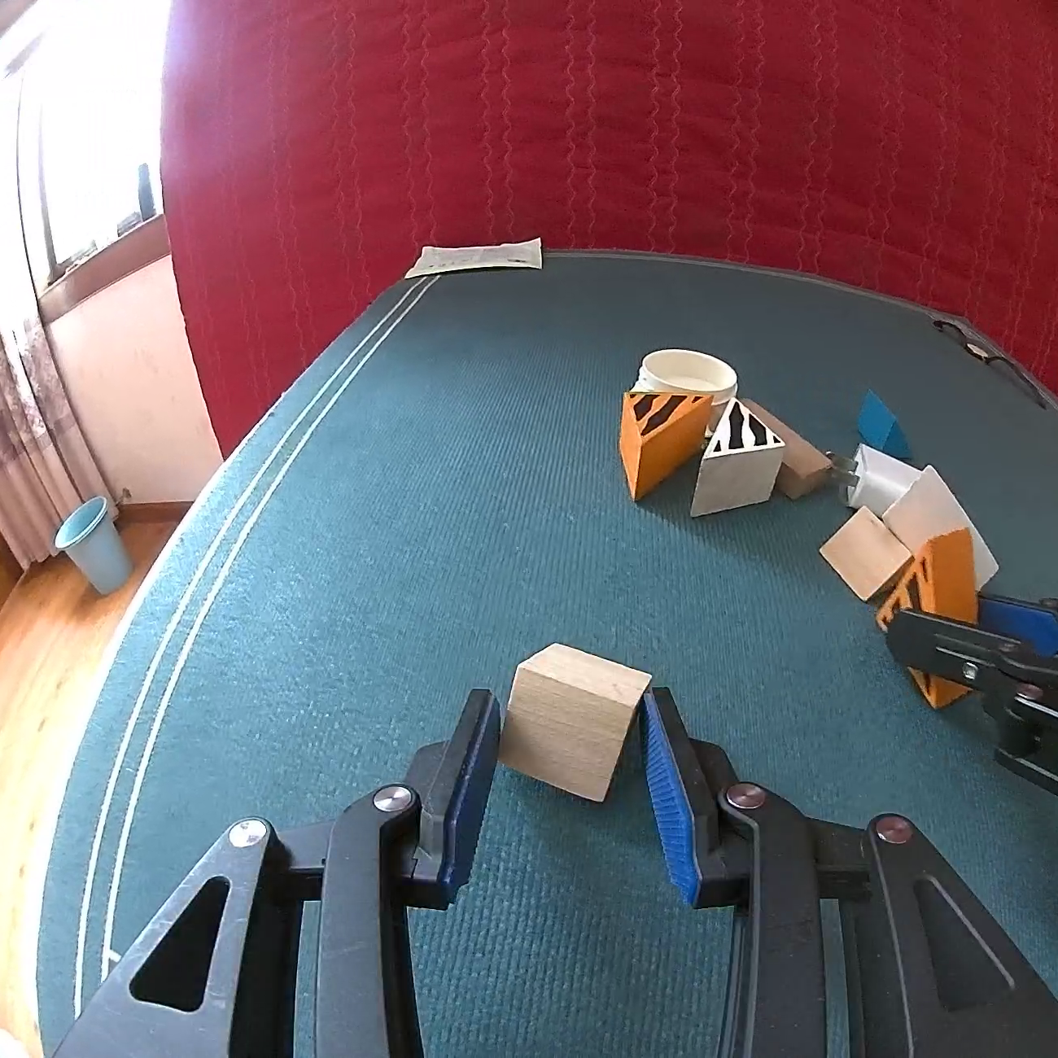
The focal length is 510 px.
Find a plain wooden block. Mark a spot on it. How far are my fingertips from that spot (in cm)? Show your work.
Where the fingertips would meet: pixel (574, 705), depth ~ 13.1 cm
Plain wooden block: pixel (573, 703), depth ~ 11.4 cm
Ahead = object depth - fingertip depth = 11.4 - 13.1 = -1.7 cm
Right of the fingertips ~ 0.0 cm
Down from the fingertips ~ -0.5 cm
Total distance = sqrt(ahead**2 + right**2 + down**2) = sqrt((-1.7)**2 + 0.0**2 + (-0.5)**2) = 1.8 cm
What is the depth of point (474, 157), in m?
0.45
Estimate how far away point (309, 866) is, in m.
0.06
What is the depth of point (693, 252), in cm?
53.0
